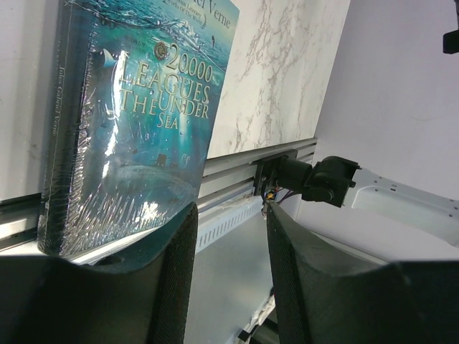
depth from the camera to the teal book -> around 8.0 in
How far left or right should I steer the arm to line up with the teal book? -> 2.7 in to the left
